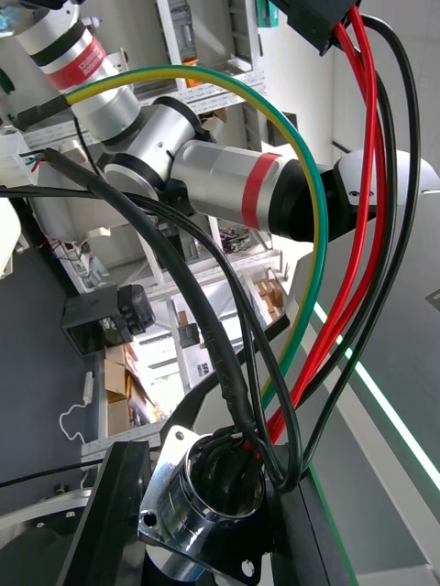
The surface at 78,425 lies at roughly 252.8 centimeters from the camera.
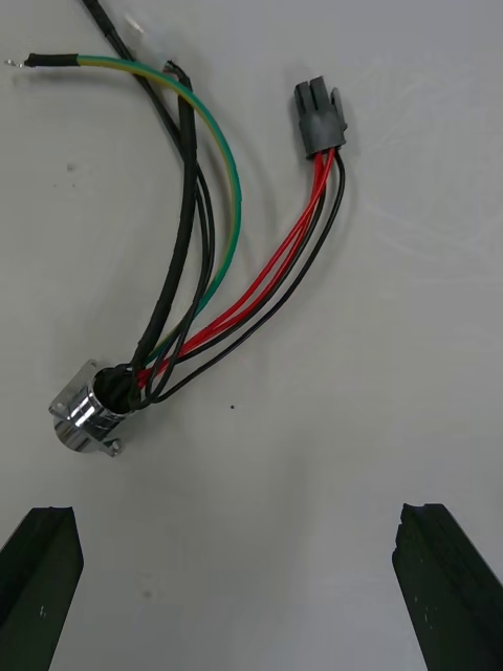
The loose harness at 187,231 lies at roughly 16.7 centimeters from the camera.
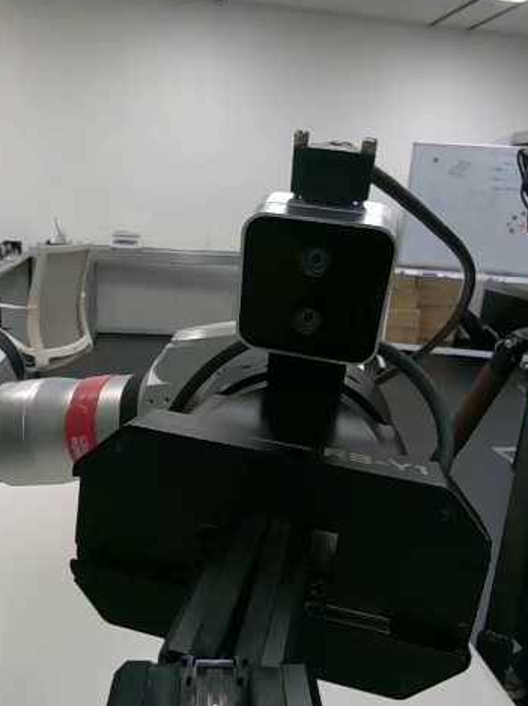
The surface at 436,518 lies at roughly 15.8 centimeters from the camera.
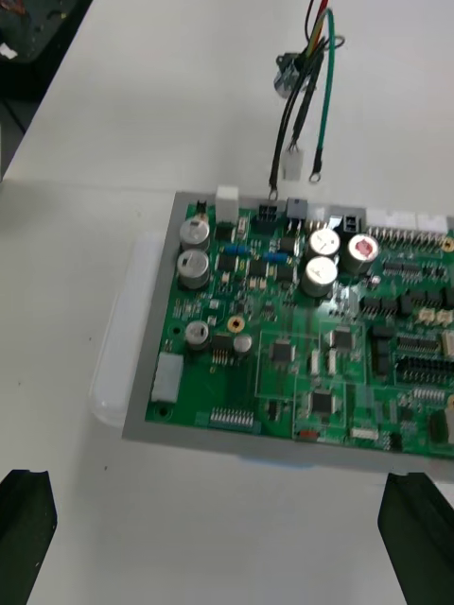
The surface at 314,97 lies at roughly 50.6 centimeters from the camera.
